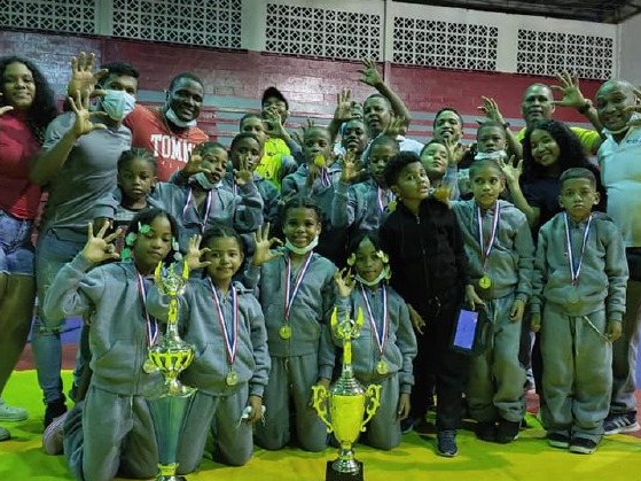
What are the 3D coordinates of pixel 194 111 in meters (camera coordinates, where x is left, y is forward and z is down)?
(0.76, 3.75, -0.77)

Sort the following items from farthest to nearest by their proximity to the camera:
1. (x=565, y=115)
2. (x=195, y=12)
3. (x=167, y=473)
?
1. (x=565, y=115)
2. (x=195, y=12)
3. (x=167, y=473)

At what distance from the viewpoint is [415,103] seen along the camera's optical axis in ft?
38.0

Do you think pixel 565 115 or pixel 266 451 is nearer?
pixel 266 451

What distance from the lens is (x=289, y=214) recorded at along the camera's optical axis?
3.31 m

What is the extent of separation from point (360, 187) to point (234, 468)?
184 centimetres

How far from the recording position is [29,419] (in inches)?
144

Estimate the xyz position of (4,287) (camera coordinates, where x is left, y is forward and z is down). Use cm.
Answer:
(164, 325, 24)

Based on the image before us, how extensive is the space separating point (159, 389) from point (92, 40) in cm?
915

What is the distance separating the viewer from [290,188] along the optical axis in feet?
13.4

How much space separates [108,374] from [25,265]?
97 cm

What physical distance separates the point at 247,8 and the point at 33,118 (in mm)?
8110

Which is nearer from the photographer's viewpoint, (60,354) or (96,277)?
(96,277)

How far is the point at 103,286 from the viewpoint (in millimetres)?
2760

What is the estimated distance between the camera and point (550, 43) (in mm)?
12119

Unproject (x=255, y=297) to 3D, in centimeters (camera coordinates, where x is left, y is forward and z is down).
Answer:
(34, 322, 30)

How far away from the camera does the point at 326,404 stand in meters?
3.16

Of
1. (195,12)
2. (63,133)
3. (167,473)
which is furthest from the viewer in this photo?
(195,12)

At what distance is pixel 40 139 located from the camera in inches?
132

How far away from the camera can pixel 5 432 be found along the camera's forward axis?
330 cm

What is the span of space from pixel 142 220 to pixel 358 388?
1.23 metres

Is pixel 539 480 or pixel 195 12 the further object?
pixel 195 12

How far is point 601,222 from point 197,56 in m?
8.72
